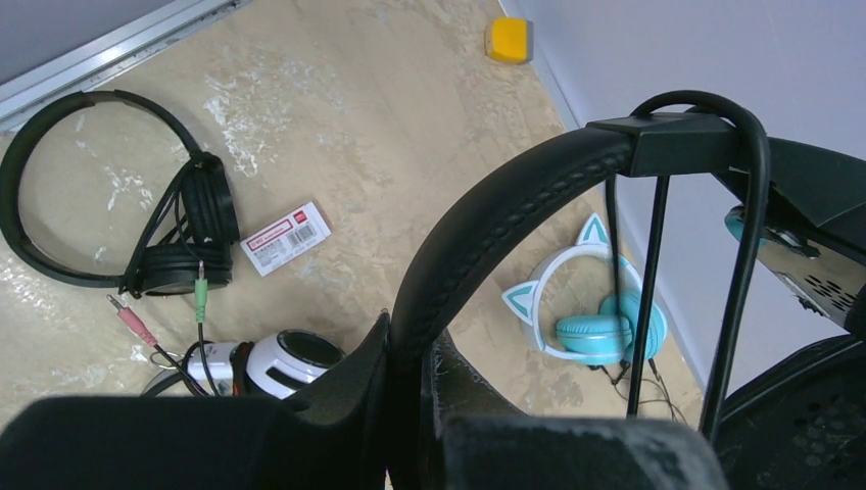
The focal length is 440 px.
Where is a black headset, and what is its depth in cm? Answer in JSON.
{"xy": [160, 273], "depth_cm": 32.6}
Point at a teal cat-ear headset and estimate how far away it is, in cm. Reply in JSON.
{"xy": [593, 336], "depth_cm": 50.7}
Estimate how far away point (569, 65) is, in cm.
51.7
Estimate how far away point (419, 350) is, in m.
0.102
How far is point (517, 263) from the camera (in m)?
0.533
